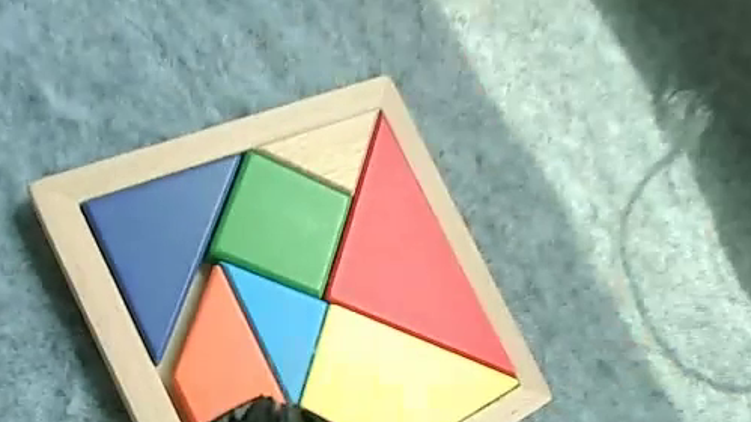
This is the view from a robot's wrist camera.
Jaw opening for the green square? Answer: I'd say 1.4 inches.
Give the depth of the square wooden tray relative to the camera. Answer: I'd say 6.9 inches.
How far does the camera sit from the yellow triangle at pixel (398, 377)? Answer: Maybe 7.9 inches.
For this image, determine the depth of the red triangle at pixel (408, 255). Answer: Roughly 8.4 inches.
